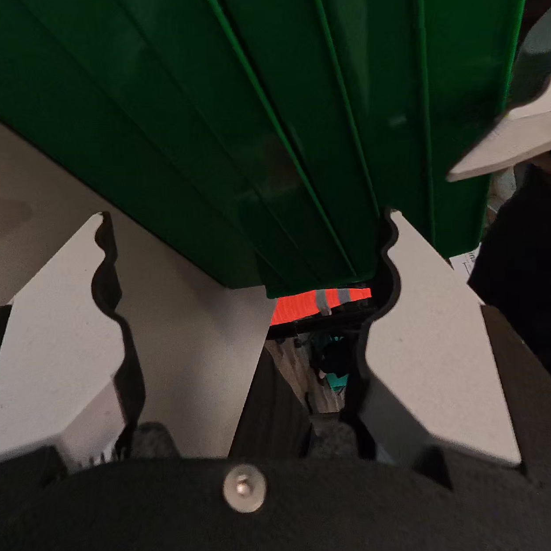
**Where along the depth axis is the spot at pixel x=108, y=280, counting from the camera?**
roughly 9.6 centimeters

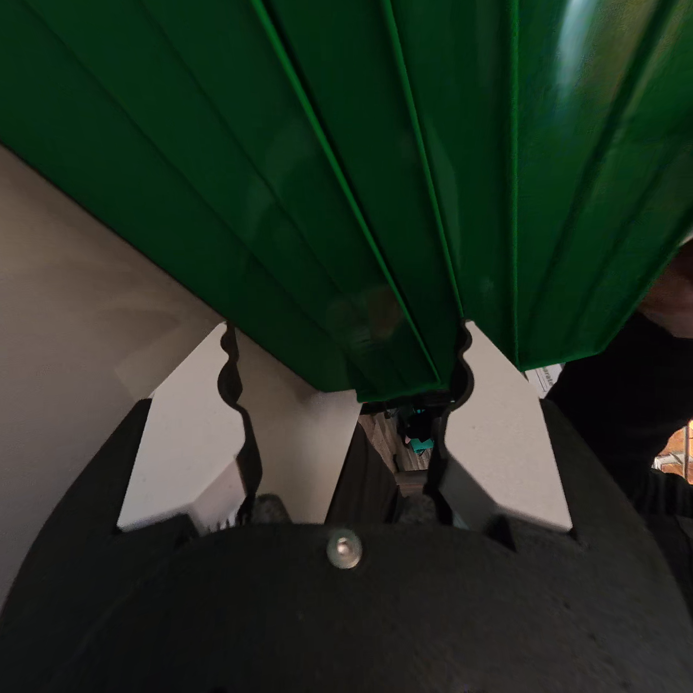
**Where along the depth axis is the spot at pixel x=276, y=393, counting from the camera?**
roughly 20.3 centimeters

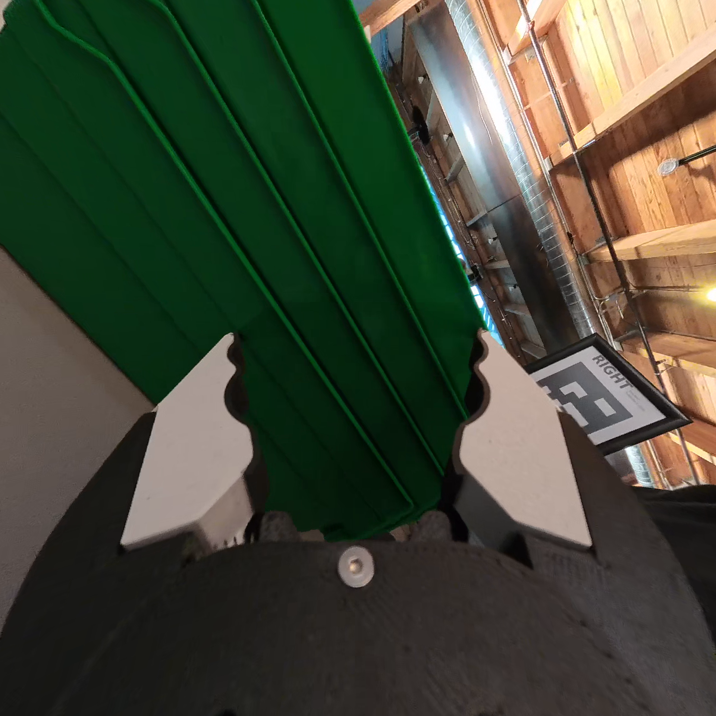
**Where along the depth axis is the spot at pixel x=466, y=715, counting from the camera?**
roughly 3.6 centimeters

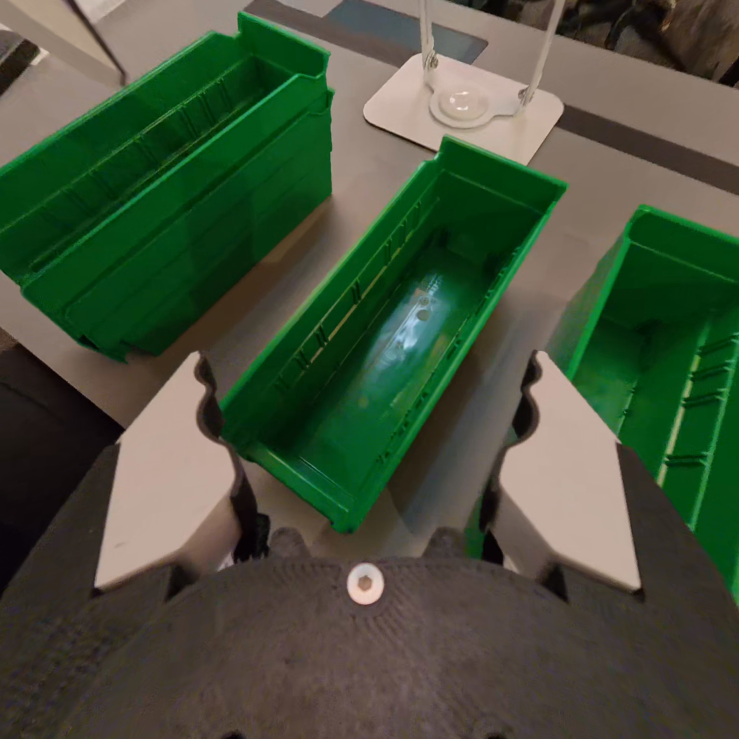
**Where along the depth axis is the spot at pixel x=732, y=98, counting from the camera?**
roughly 39.8 centimeters

